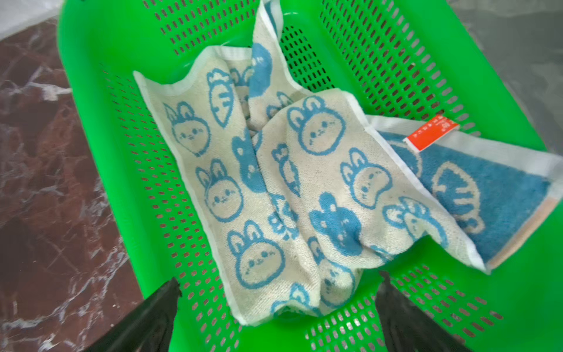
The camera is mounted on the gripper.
(1) Teleop check — nudging the hand 0.06 m forward, would it still be short of the towel near <311, 202>?
Solution: Yes.
(2) What's the sideways correction so the jaws line up with the green basket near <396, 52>? Reply in plain English.
Solution: Laterally, the green basket lies away from the gripper tips by 0.109 m to the right.
(3) How big a vertical shift, in the tool frame, aims the gripper at the green basket? Reply in plain English.
Solution: On the wrist cam picture, the green basket is away from where the fingers aim, vertically, by 0.101 m up.
(4) how far forward must the claw go to be level with the green basket
Reply in plain English.
Solution: In the gripper's forward direction, the gap from the tips to the green basket measures 0.138 m.
(5) Left or right of the gripper: the towel near <311, 202>? Reply in plain English.
Solution: The towel near <311, 202> lies to the gripper's right.
